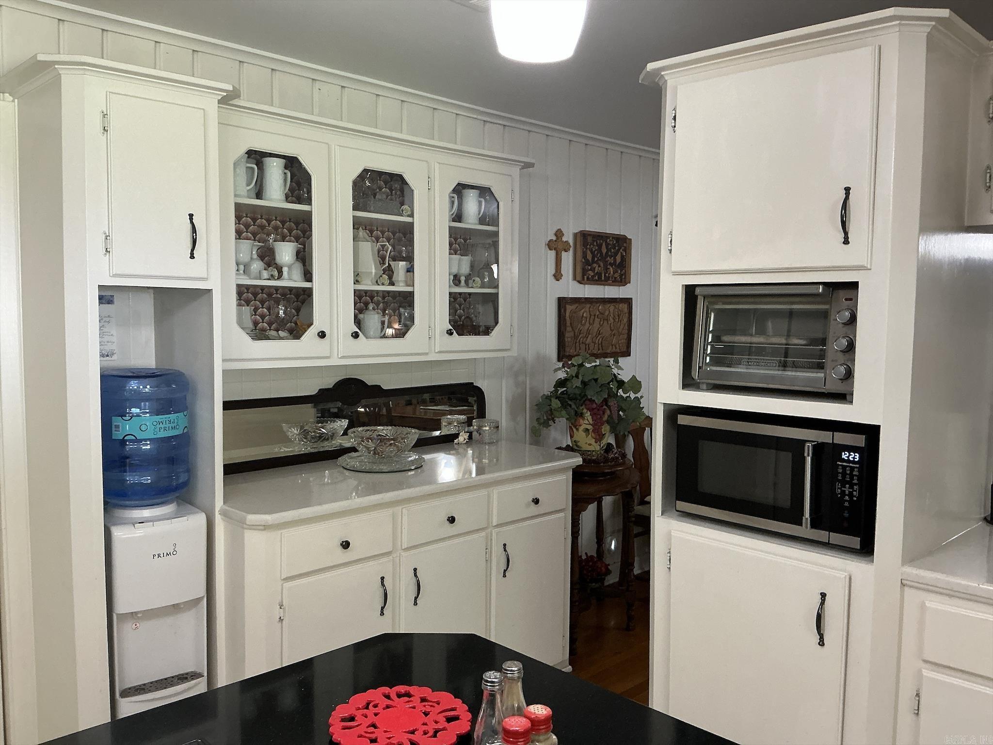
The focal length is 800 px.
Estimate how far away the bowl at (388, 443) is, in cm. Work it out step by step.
Edges: (348, 434), (418, 434)
True size ≈ 27.9 cm
Size in pixels = 418 − 348 = 70 px
Distance = focal length × true size / size in pixels = 800 × 27.9 / 70 = 318.9 cm
